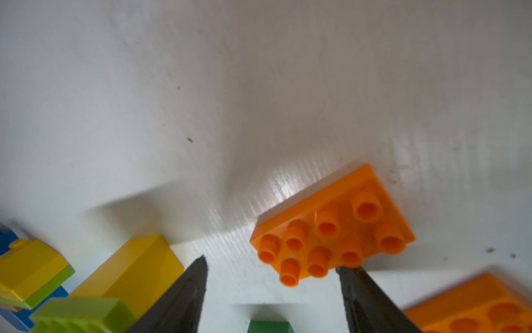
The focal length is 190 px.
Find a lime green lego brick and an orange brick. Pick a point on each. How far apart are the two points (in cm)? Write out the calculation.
Lime green lego brick: at (63, 315), depth: about 8.7 cm
Orange brick: at (346, 224), depth: about 7.6 cm
Gap across the image: about 13.4 cm
Depth gap = 8.7 - 7.6 = 1.1 cm
Distance = sqrt(gap across the image^2 + depth gap^2) = sqrt(13.4^2 + 1.1^2) = 13.4 cm
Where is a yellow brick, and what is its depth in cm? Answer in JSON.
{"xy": [143, 268], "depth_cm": 10.7}
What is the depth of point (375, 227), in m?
0.073
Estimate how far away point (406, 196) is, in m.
0.078
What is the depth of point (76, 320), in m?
0.081
